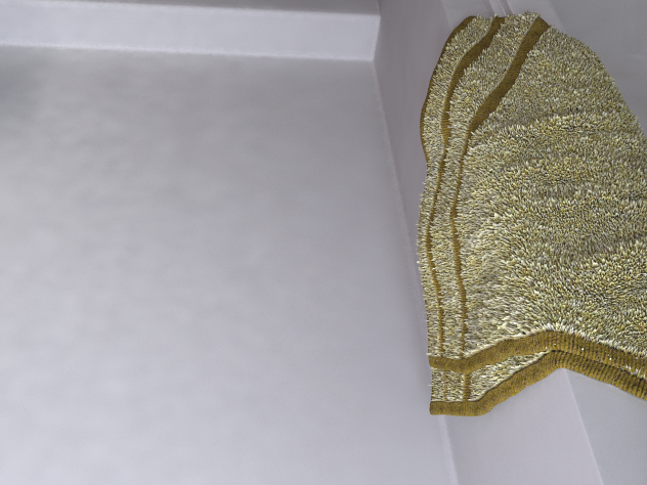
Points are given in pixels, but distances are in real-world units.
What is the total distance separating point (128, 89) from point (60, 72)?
181mm

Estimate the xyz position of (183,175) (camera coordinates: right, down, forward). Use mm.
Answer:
(-299, -143, 1923)

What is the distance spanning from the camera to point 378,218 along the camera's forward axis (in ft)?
6.20

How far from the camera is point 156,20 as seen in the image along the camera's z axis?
2.21 meters

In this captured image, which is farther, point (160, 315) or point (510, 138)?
point (160, 315)

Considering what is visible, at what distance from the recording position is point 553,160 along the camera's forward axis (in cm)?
124

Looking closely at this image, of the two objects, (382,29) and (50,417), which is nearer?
(50,417)

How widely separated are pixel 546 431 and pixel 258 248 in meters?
0.82

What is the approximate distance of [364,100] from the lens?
2.20 metres

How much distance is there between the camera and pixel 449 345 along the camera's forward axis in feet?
4.43

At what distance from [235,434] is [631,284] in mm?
675

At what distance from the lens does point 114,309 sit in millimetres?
1625

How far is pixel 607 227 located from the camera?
1.15 metres

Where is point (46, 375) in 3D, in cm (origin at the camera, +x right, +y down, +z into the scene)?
(-47, 22, 150)

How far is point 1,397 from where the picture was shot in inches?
57.4

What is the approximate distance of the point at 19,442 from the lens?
140cm

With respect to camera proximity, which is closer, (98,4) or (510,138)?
(510,138)

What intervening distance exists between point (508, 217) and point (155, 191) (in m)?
0.90

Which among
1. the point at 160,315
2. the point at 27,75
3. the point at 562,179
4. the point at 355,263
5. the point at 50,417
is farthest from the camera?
the point at 27,75

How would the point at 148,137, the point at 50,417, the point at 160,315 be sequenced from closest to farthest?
the point at 50,417, the point at 160,315, the point at 148,137

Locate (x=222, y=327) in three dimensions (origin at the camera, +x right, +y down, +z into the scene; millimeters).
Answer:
(-181, 154, 1624)

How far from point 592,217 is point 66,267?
3.20 feet

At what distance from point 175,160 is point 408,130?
1.65ft
